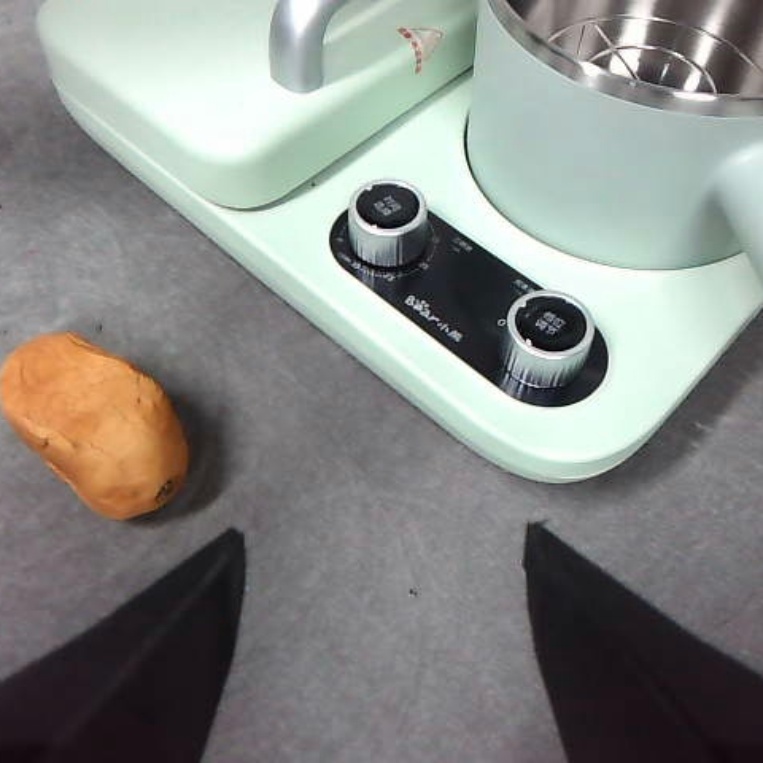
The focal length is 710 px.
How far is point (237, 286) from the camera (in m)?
0.37
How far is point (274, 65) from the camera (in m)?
0.31
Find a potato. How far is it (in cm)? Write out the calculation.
Location: (94, 422)
Edge pixels: (24, 344), (172, 495)
Size in the image = sqrt((172 - 24)**2 + (495 - 344)**2) = 211 px
Real size ~ 8.9 cm
Distance = focal length * real size / size in the image = 710 * 8.9 / 211 = 29.9 cm
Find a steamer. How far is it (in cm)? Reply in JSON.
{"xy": [623, 143], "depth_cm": 25.5}
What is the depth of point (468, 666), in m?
0.27
